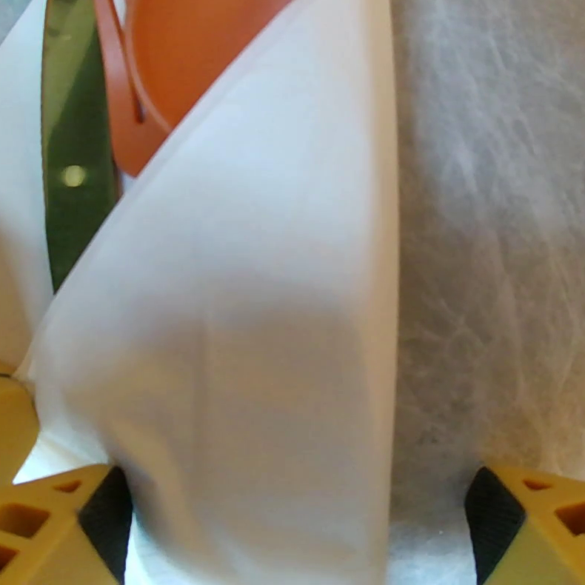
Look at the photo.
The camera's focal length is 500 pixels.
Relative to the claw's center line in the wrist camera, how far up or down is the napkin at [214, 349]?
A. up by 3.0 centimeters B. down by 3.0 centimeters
A. up by 3.0 centimeters
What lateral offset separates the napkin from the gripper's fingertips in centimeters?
Left by 1.5 centimeters.
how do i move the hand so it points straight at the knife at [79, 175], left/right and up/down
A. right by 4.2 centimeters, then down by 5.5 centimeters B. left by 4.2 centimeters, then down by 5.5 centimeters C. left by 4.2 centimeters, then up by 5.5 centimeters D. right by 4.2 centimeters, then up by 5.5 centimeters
C. left by 4.2 centimeters, then up by 5.5 centimeters
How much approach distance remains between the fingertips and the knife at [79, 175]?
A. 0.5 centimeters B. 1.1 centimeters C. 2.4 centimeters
C. 2.4 centimeters
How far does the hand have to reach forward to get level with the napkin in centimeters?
0.6 centimeters.
